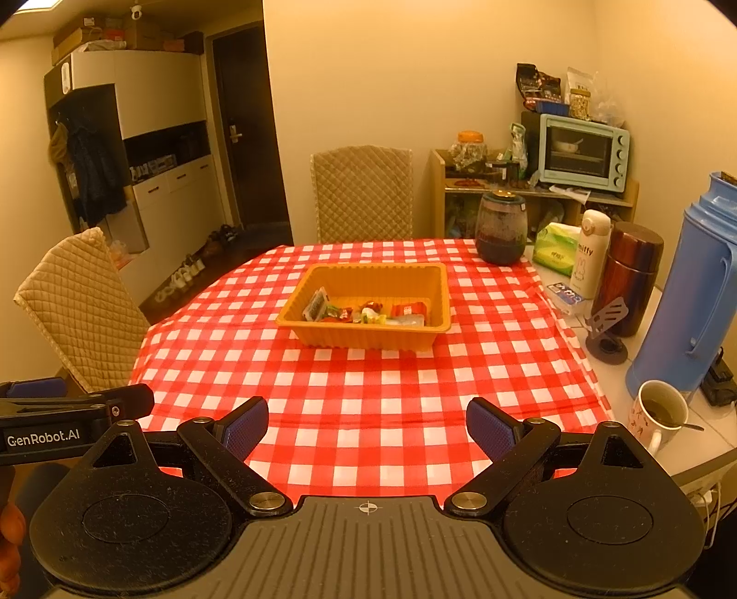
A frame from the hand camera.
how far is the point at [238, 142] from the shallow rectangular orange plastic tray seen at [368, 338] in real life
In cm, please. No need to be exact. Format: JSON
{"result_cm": 328}
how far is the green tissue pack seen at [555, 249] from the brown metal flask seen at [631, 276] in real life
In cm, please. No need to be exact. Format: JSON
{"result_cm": 28}
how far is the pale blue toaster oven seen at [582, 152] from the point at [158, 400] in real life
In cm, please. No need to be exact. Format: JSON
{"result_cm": 166}
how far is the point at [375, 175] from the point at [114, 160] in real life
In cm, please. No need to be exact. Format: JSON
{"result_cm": 191}
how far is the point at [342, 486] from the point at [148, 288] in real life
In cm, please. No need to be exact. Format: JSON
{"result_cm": 246}
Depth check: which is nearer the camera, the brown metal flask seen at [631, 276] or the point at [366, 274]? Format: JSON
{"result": "brown metal flask seen at [631, 276]"}
